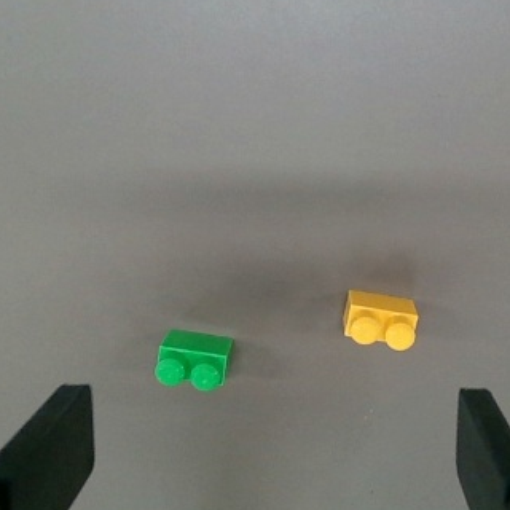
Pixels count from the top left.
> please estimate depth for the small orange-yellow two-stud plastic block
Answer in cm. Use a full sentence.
The camera sees the small orange-yellow two-stud plastic block at a depth of 56 cm.
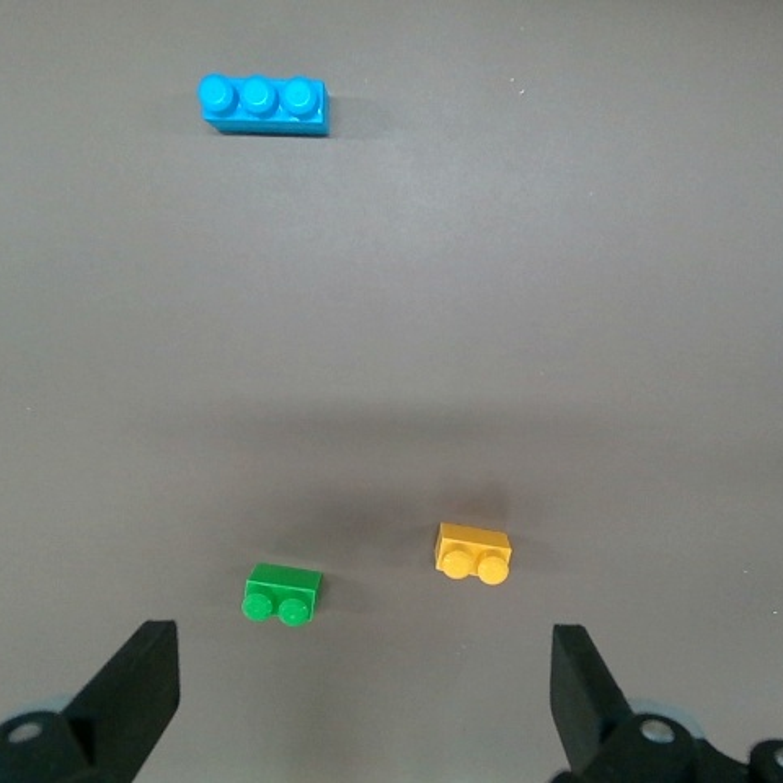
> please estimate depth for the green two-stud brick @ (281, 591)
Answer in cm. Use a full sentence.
The camera sees the green two-stud brick @ (281, 591) at a depth of 56 cm.
